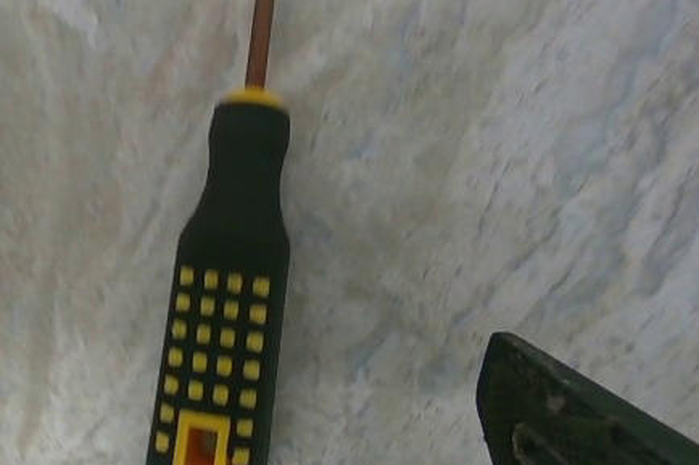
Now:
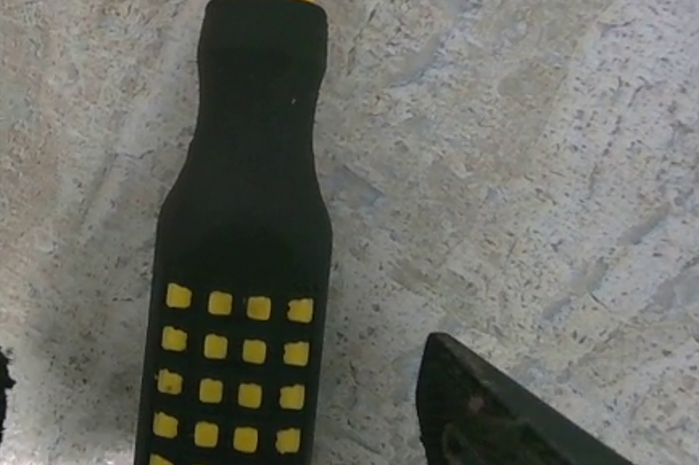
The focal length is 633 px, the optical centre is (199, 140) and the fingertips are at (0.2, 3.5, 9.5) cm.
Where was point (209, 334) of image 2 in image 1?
[203, 299]
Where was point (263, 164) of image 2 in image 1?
[242, 200]
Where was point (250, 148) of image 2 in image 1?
[235, 190]
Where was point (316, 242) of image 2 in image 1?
[274, 244]
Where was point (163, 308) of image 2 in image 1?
[177, 284]
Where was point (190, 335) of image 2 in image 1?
[192, 301]
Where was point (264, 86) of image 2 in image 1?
[246, 154]
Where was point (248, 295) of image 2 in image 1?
[228, 274]
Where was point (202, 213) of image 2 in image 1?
[203, 227]
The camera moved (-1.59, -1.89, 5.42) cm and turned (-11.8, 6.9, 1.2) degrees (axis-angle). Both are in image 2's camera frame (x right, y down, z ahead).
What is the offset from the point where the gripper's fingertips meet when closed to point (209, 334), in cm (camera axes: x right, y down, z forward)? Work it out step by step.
In image 1: (203, 299)
Lens distortion: small
Corrected for the turn = (203, 299) rotated by (11.8, -6.9, -1.2) degrees = (129, 167)
Disparity in y = 167 - 334 = -167 px
Pixels from centre = 167 - 140 = 27 px
Depth = (focal length * move down - pixels from centre * move ahead) / disparity = (633 * (-1.89) - 27 * 5.42) / (-167) = (-1196.37 - 146.34) / (-167) = -1342.71 / (-167) = 8.0 cm
Right of the camera = (x - centre x) * depth / focal length = (209 - 199) * 8.0 / 633 = 0.1 cm
Down from the camera = (y - centre y) * depth / focal length = (334 - 140) * 8.0 / 633 = 2.5 cm
From the fingertips = (right, down, depth) - fingertips = (0.1, 2.5, 8.0) - (0.2, 3.5, 9.5) = (-0.1, -1.0, -1.5) cm
Is that point where the fingertips would close? maybe
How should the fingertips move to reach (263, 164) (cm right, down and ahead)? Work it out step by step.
In image 1: (242, 200)
Lens distortion: small
Corrected for the turn = (242, 200) rotated by (11.8, -6.9, -1.2) degrees = (165, 69)
Disparity in x = 165 - 263 = -98 px
Pixels from centre = 165 - 199 = -34 px
Depth = (focal length * move right - pixels from centre * move ahead) / disparity = (633 * (-1.59) - (-34) * 5.42) / (-98) = (-1006.47 - (-184.28)) / (-98) = -822.19 / (-98) = 8.4 cm
Right of the camera = (x - centre x) * depth / focal length = (263 - 199) * 8.4 / 633 = 0.8 cm
Down from the camera = (y - centre y) * depth / focal length = (164 - 140) * 8.4 / 633 = 0.3 cm
From the fingertips = (right, down, depth) - fingertips = (0.8, 0.3, 8.4) - (0.2, 3.5, 9.5) = (0.6, -3.2, -1.1) cm
Is that point where the fingertips would close? no
